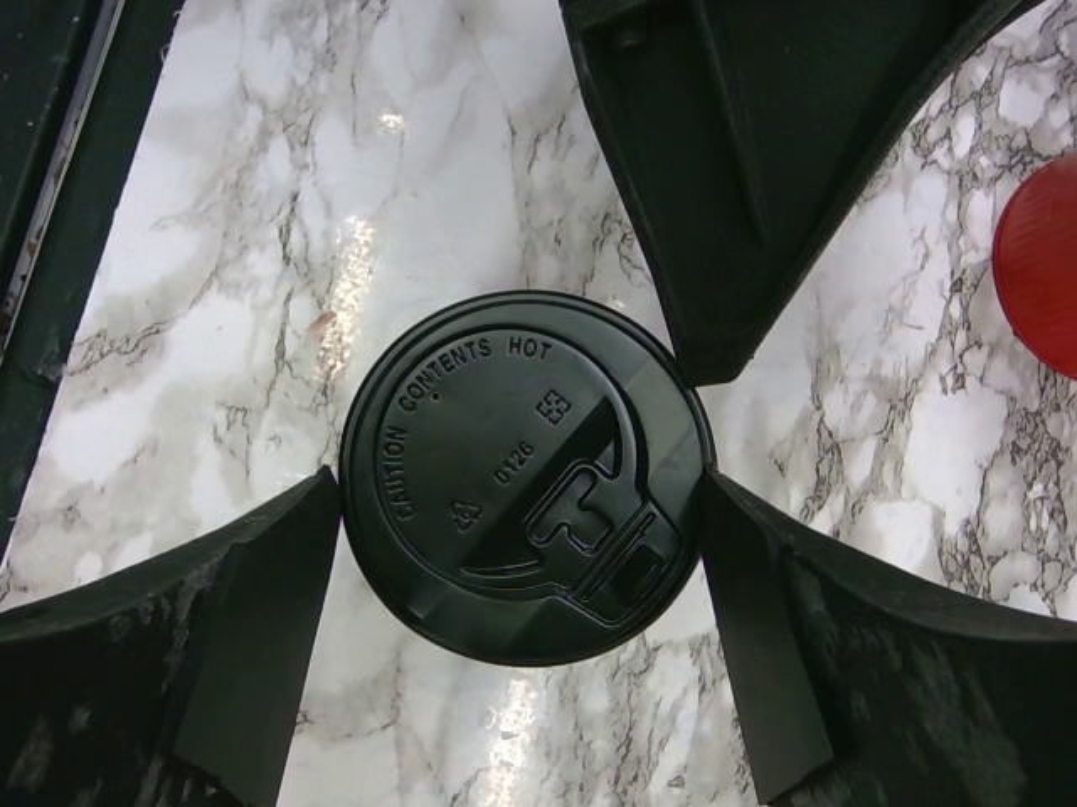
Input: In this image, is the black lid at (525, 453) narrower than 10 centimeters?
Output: yes
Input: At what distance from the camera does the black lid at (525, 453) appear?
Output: around 14.7 centimeters
